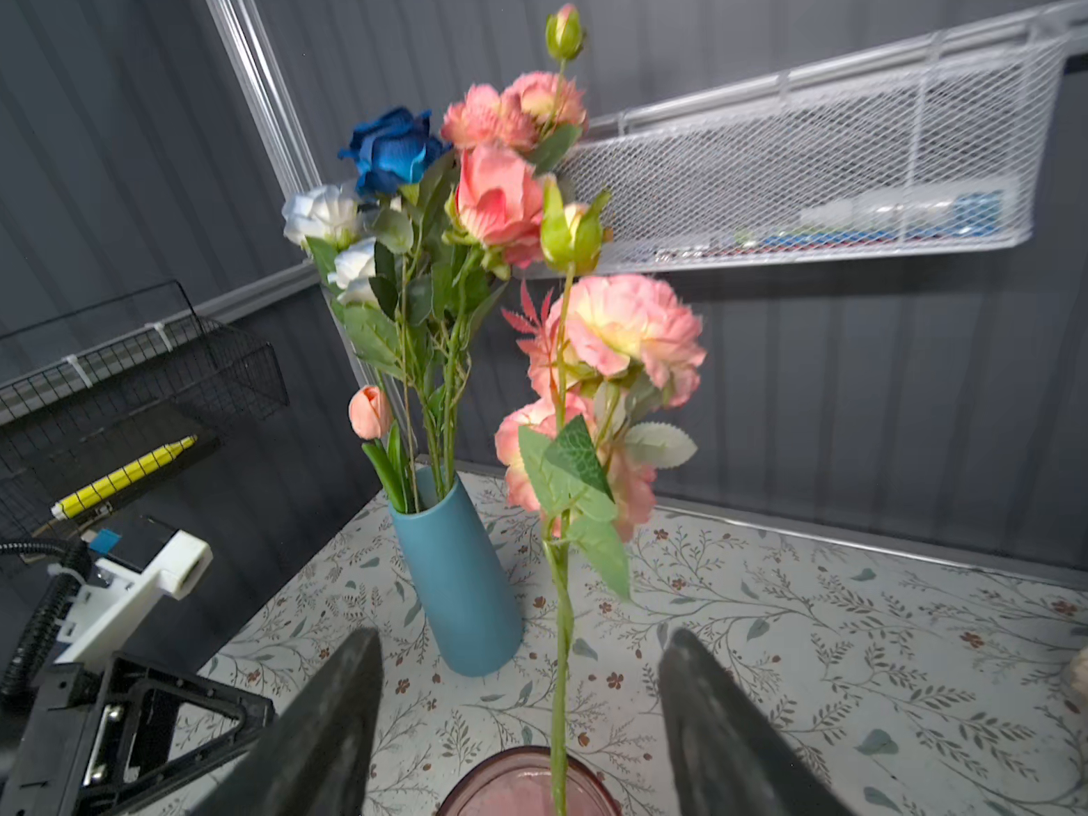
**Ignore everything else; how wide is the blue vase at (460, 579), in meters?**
0.085 m

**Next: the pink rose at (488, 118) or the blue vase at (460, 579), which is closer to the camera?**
The pink rose

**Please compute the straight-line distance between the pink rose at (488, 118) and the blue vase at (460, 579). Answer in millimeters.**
375 mm

